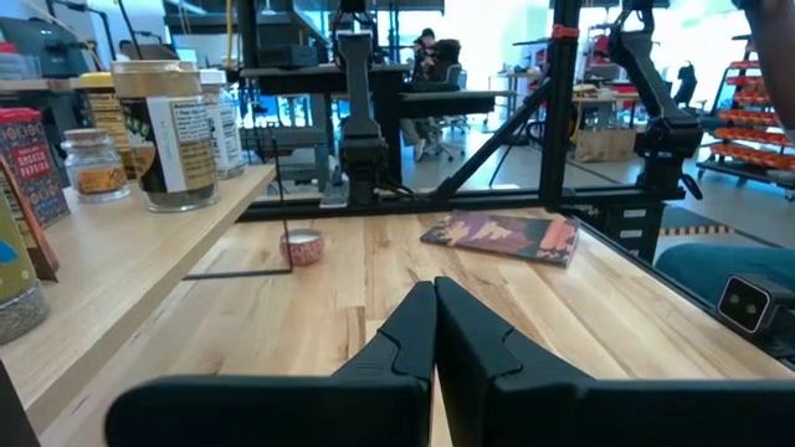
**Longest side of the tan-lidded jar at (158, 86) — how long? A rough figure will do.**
12 centimeters.

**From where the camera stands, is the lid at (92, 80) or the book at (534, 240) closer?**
The lid.

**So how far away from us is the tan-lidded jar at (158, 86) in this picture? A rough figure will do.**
31 centimeters.

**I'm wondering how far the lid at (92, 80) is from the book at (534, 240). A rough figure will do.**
60 centimeters.

